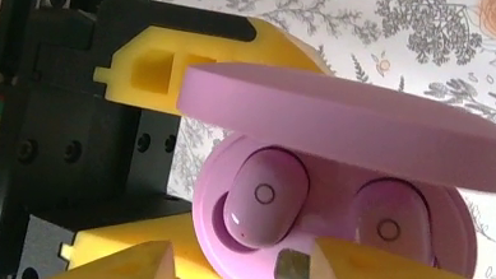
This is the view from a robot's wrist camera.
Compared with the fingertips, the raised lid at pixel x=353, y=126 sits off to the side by 0.015m right.
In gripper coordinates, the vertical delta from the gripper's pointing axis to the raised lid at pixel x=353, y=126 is 0.036m up.
